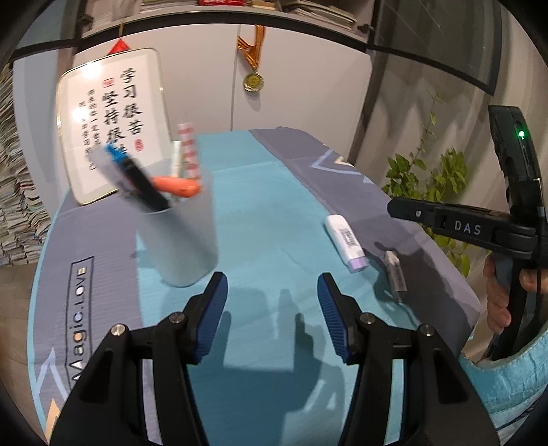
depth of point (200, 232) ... 6.2 inches
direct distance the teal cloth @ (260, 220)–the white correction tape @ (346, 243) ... 4.2 inches
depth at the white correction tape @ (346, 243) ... 8.9 inches
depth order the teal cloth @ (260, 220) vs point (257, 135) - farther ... Point (257, 135)
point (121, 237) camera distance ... 8.2 inches
